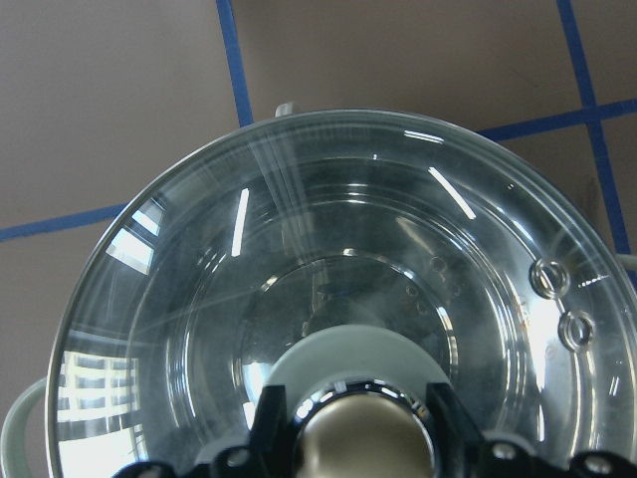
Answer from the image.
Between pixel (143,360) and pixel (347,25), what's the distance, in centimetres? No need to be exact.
26 cm
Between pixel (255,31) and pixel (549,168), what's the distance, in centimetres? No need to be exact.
23 cm
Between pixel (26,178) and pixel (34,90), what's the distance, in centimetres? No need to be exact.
7 cm
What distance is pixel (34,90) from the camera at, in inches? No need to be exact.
13 in
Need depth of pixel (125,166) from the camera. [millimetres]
330 mm
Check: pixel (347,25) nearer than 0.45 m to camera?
Yes
